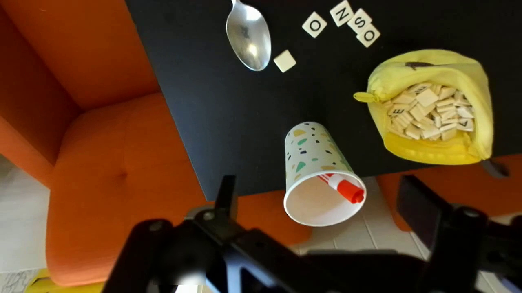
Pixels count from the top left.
Please check if the paper cup's width goes beyond 0.06 m. True or false?
true

farther from camera: the marker or the yellow bowl-like pouch?
yellow bowl-like pouch

The paper cup length? Report lengths in m. Digits only.
0.118

Quick one: depth of the spoon? Report lengths in m. Digits only.
0.304

Taking depth into account, what's the distance between the spoon at [249, 39] and the marker at [346, 188]? Report lengths in m. Digits only.
0.183

